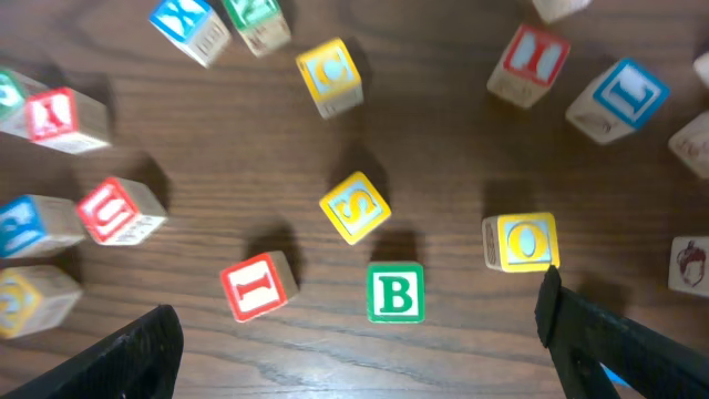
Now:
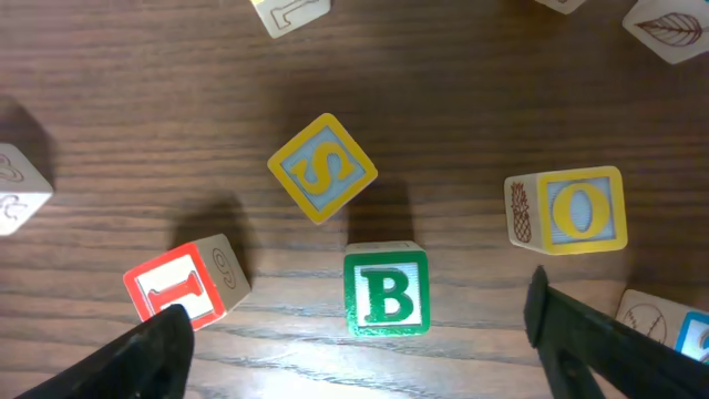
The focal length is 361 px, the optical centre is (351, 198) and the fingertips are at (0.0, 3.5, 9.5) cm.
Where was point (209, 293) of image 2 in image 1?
[277, 287]
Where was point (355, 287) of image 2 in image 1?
[373, 287]
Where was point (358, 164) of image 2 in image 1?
[378, 205]
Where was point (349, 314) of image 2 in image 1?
[369, 306]
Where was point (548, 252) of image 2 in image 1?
[505, 269]
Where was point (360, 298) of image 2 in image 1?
[377, 295]
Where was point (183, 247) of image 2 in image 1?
[259, 256]
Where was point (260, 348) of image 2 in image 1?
[304, 335]
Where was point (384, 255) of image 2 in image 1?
[394, 266]
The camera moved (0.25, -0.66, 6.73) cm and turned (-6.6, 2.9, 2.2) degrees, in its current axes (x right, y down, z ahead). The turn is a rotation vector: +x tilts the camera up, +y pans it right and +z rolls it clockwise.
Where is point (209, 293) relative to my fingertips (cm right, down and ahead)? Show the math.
In image 1: (277, 287)
Lens distortion: small
Corrected for the turn = (277, 287) rotated by (6.6, -2.9, -2.2) degrees = (262, 248)
Parallax in x = 262 - 209 = 53 px
Pixels from centre = 262 - 351 = -89 px
Depth = (focal length × move right - pixels from centre × move ahead) / parallax = (361 × 0.25 - (-89) × 6.73) / 53 = (90.25 - (-598.97)) / 53 = 689.22 / 53 = 13.0 cm
Right of the camera = (x - centre x) × depth / focal length = (209 - 351) × 13.0 / 361 = -5.1 cm
Down from the camera = (y - centre y) × depth / focal length = (293 - 198) × 13.0 / 361 = 3.4 cm
Offset = (right, down, depth) - fingertips = (-5.1, 3.4, 13.0) - (0.0, 3.5, 9.5) = (-5.1, -0.1, 3.5) cm
Between the fingers? no
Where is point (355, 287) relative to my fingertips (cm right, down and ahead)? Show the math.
In image 1: (373, 287)
Lens distortion: small
Corrected for the turn = (373, 287) rotated by (6.6, -2.9, -2.2) degrees = (357, 243)
Parallax in y = 243 - 287 = -44 px
Pixels from centre = 243 - 198 = 45 px
Depth = (focal length × move down - pixels from centre × move ahead) / parallax = (361 × (-0.66) - 45 × 6.73) / (-44) = (-238.26 - 302.85) / (-44) = -541.11 / (-44) = 12.3 cm
Right of the camera = (x - centre x) × depth / focal length = (355 - 351) × 12.3 / 361 = 0.1 cm
Down from the camera = (y - centre y) × depth / focal length = (287 - 198) × 12.3 / 361 = 3.0 cm
Offset = (right, down, depth) - fingertips = (0.1, 3.0, 12.3) - (0.0, 3.5, 9.5) = (0.1, -0.5, 2.8) cm
Between the fingers? no
